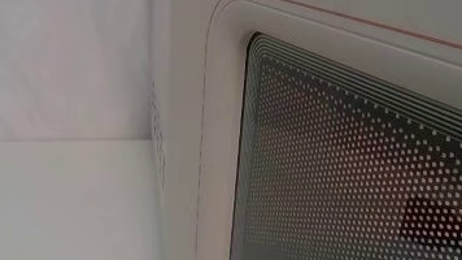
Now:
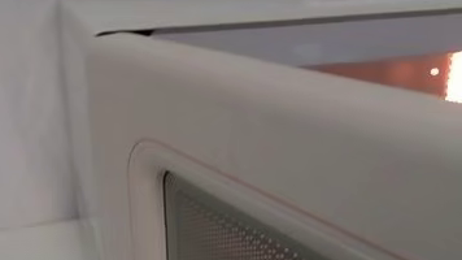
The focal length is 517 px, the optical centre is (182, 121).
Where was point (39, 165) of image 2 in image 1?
[116, 78]
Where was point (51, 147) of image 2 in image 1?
[130, 60]
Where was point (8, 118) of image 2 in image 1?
[90, 23]
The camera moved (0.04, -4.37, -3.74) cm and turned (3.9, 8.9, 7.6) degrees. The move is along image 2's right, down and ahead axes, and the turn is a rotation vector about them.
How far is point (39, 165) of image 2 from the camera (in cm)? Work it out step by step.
Same point in image 1: (116, 78)
Lens distortion: small
With the camera's turn undone = (116, 78) rotated by (-3.9, -8.9, -7.6) degrees = (30, 127)
Parallax in y = 127 − 165 = -38 px
Pixels from centre = 127 − 121 = 6 px
Depth = (focal length × move down − pixels from centre × move ahead) / parallax = (517 × (-4.37) − 6 × (-3.74)) / (-38) = (-2259.29 − (-22.44)) / (-38) = -2236.85 / (-38) = 58.9 cm
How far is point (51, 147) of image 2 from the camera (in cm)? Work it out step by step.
Same point in image 1: (130, 60)
Lens distortion: small
With the camera's turn undone = (130, 60) rotated by (-3.9, -8.9, -7.6) degrees = (42, 107)
Parallax in y = 107 − 147 = -40 px
Pixels from centre = 107 − 121 = -14 px
Depth = (focal length × move down − pixels from centre × move ahead) / parallax = (517 × (-4.37) − (-14) × (-3.74)) / (-40) = (-2259.29 − 52.36) / (-40) = -2311.65 / (-40) = 57.8 cm
